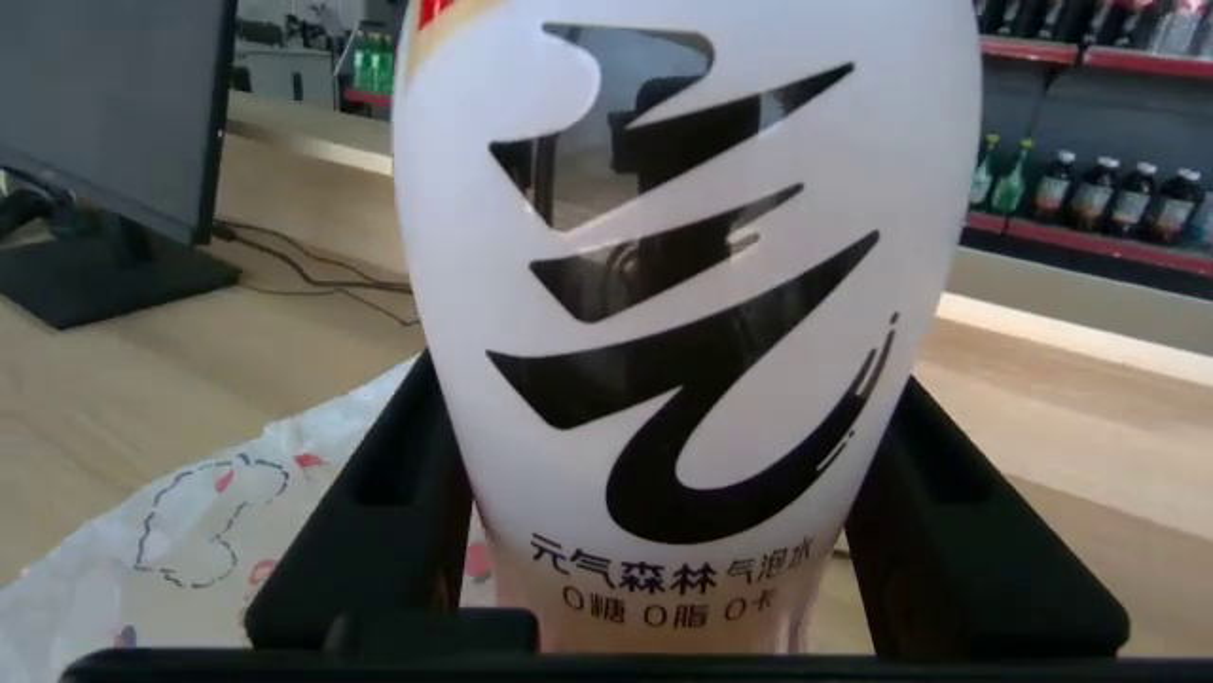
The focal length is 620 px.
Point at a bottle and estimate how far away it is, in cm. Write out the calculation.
Pixel: (1058, 171)
Edge pixels: (1046, 223), (1061, 151)
Apparent size = sqrt((1061 - 1046)**2 + (223 - 151)**2) = 74 px
Physical size ~ 18.8 cm
Depth = focal length * physical size / apparent size = 620 * 18.8 / 74 = 157.5 cm
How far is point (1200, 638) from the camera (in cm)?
35.3
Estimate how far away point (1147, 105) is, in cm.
158.4
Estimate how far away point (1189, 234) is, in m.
1.511
